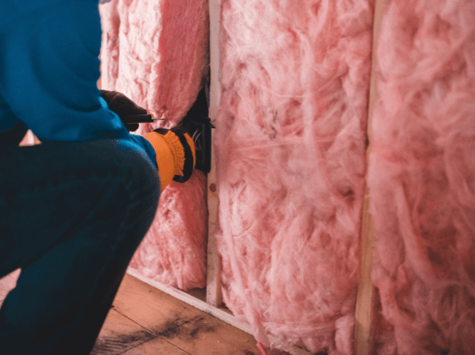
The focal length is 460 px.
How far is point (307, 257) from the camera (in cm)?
96.7
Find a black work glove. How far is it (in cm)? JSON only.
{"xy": [122, 107], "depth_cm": 105.6}
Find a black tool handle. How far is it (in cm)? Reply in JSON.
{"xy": [138, 118], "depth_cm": 105.6}
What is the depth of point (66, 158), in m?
0.738
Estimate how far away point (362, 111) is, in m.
0.885
